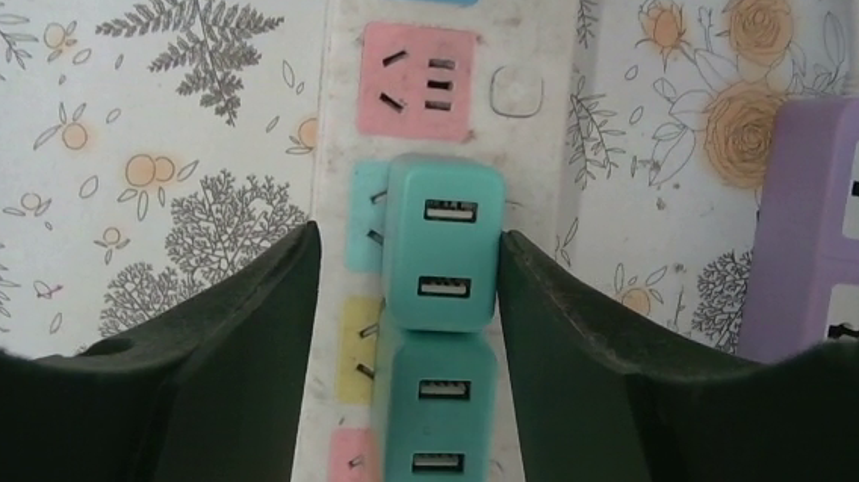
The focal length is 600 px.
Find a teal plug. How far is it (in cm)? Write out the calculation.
Location: (445, 201)
Edges: (437, 329), (448, 159)
Size in pixels = √((448 − 437)² + (329 − 159)²) = 170 px
Physical size ≈ 4.0 cm
Depth = focal length × physical size ÷ size in pixels = 600 × 4.0 ÷ 170 = 14.1 cm
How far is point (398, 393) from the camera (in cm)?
13.7
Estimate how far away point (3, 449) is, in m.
0.040
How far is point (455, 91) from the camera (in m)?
0.182
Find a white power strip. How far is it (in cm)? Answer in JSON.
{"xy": [522, 15], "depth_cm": 18.3}
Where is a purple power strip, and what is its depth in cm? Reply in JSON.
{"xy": [805, 254], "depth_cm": 20.3}
